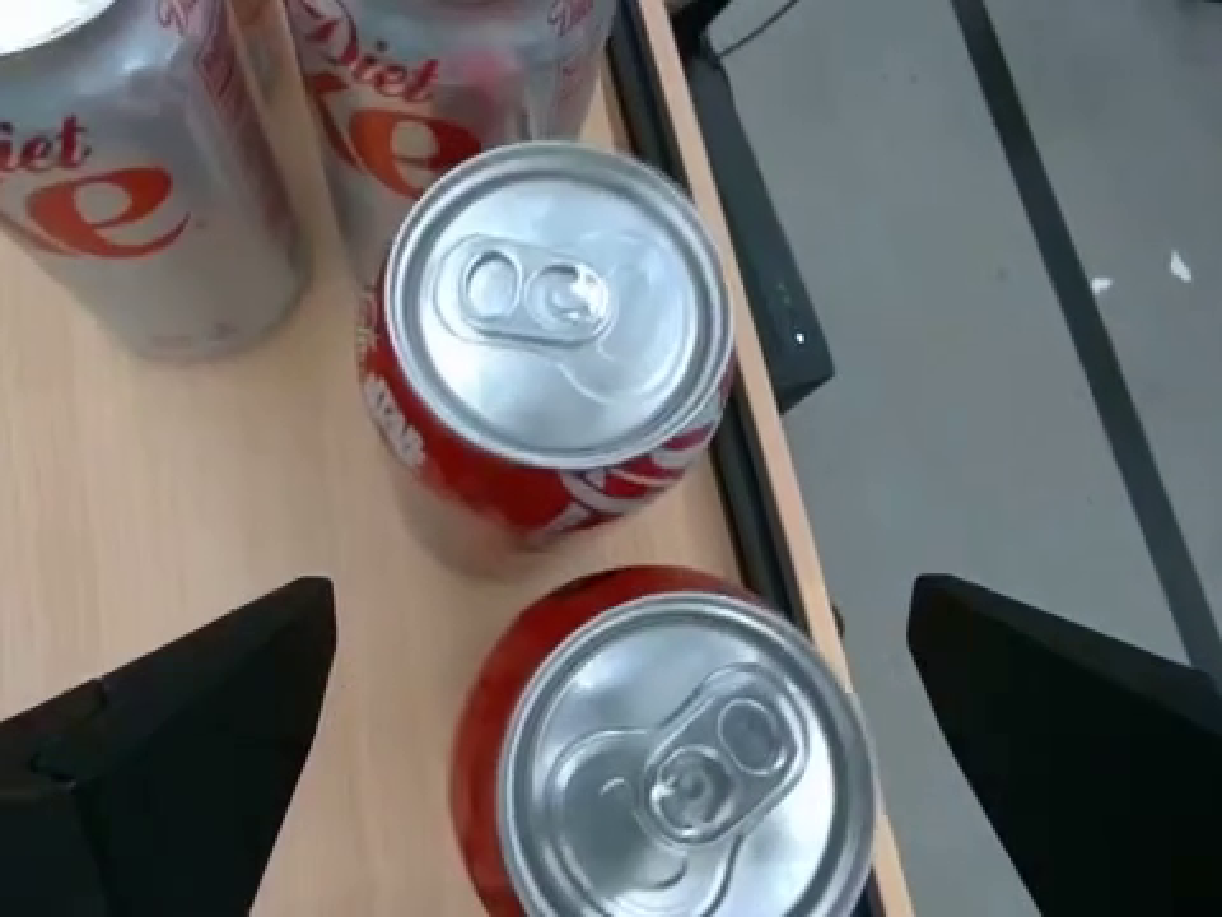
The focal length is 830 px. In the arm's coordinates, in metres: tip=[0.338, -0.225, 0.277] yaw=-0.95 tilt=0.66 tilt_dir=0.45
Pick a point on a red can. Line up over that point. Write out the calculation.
Red can: at (675, 739)
Where the gripper would land: (621, 613)
Gap right in the image: about 0.007 m
Gap up in the image: about -0.017 m
Image right, in the arm's axes = (cos(yaw), sin(yaw)) = (cos(-0.95), sin(-0.95)) = (0.582, -0.813)
Image up, in the arm's axes = (-sin(yaw), cos(yaw)) = (0.813, 0.582)
Move = gap right * image right + gap up * image up = 0.007 * (0.582, -0.813) + (-0.017) * (0.813, 0.582) = (-0.010, -0.016) m
Goal = tip + move = (0.338, -0.225) + (-0.010, -0.016) = (0.328, -0.241) m
Length of the move = sqrt((-0.010)^2 + (-0.016)^2) = 0.019 m
Lined up before moving (within 0.02 m)? 0.019 < 0.02, so yes
